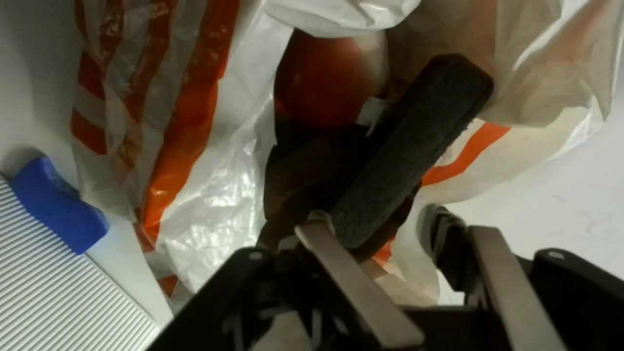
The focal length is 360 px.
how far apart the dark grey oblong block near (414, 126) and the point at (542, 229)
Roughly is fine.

7 in

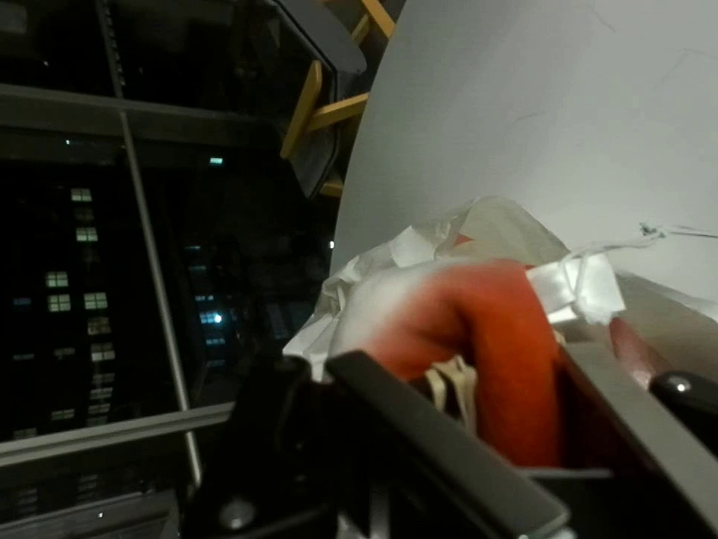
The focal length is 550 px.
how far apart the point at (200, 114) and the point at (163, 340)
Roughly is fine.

45 in

